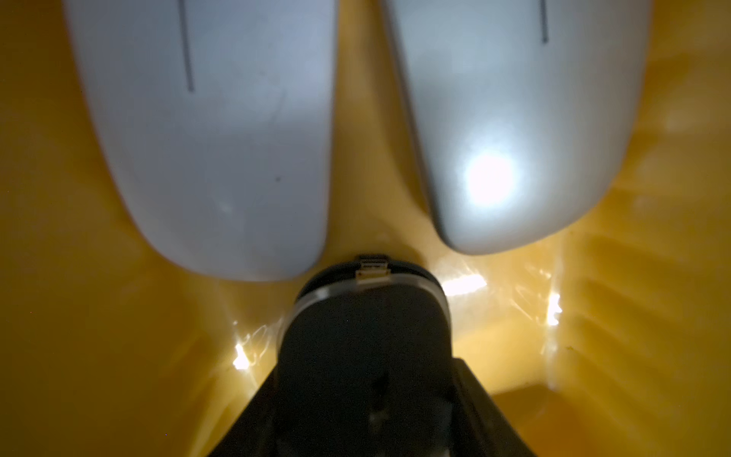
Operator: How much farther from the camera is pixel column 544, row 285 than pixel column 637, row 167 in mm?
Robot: Around 32 mm, I think.
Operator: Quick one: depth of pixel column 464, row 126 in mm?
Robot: It's about 59 mm away.
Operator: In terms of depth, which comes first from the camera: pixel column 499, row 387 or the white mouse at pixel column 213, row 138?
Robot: The white mouse at pixel column 213, row 138 is the nearer one.
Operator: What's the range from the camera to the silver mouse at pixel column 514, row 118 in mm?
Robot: 59 mm or so.
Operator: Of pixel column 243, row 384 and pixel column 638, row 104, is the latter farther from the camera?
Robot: nope
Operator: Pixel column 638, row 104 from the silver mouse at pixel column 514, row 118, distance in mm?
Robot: Around 41 mm.
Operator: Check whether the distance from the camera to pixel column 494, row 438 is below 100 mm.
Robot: yep
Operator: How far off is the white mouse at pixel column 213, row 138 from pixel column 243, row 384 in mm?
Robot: That's roughly 101 mm.
